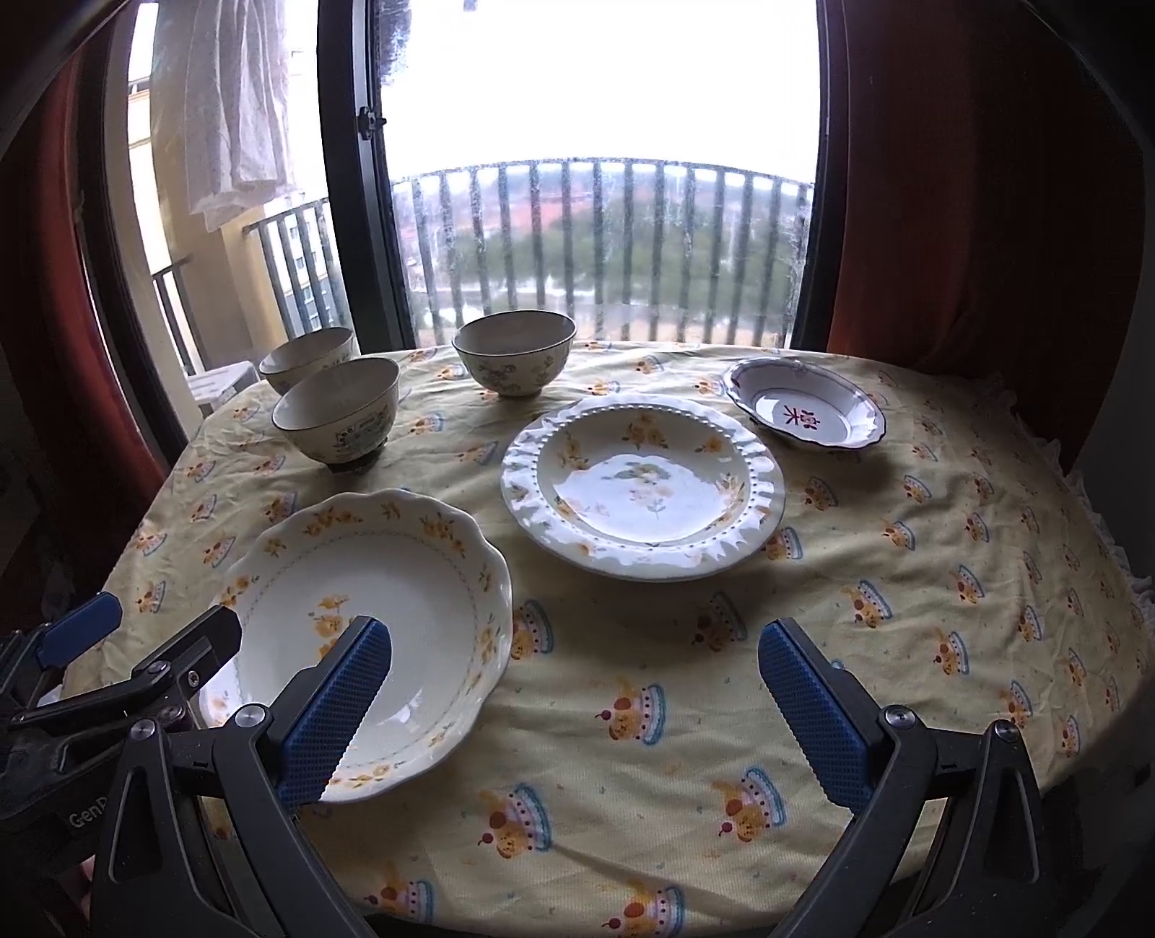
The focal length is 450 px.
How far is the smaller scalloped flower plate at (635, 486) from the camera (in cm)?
32.4
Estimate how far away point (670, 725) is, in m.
0.21
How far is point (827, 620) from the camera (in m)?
0.25
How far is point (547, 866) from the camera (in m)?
0.16
